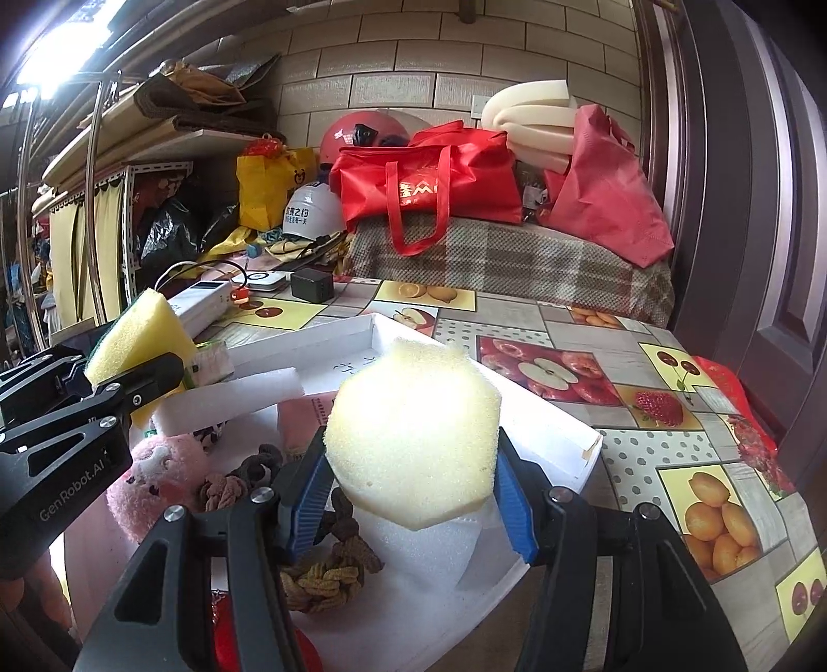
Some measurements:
Input: which one is more distant the white foam strip @ (x=227, y=400) or the fruit-patterned tablecloth @ (x=645, y=392)
Return JSON.
Output: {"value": "fruit-patterned tablecloth"}
Input: Checking: how far is the pale yellow hexagonal foam block @ (x=416, y=429) from my camera right now? Answer in cm. Return JSON.
Output: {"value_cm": 10.5}
Input: Quick one: depth of the shallow white cardboard tray @ (x=559, y=423)? Answer in cm. Return JSON.
Output: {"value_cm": 19.5}
Input: Tell me the width of the pale yellow hexagonal foam block @ (x=416, y=429) in the real world. Answer in cm. Return JSON.
Output: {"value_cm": 6.0}
Input: If you stretched a string from the fruit-patterned tablecloth @ (x=645, y=392) straight to the white foam strip @ (x=227, y=400), how long would it be? Answer in cm. Return JSON.
Output: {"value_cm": 40.4}
Input: Distance of the shallow white cardboard tray @ (x=559, y=423) relative to the pale yellow hexagonal foam block @ (x=416, y=429)? Answer in cm. Return JSON.
Output: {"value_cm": 13.6}
